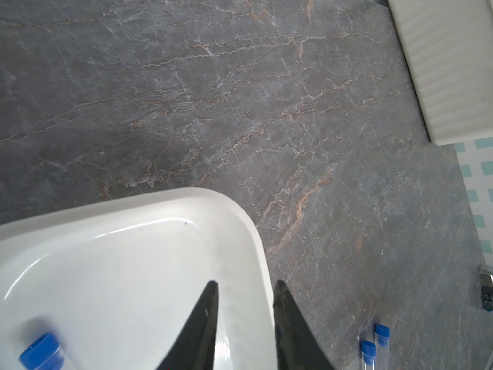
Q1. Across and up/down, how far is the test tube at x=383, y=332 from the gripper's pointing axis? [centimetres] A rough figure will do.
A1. right 18 centimetres, down 21 centimetres

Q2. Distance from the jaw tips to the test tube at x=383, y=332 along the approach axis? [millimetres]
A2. about 96 millimetres

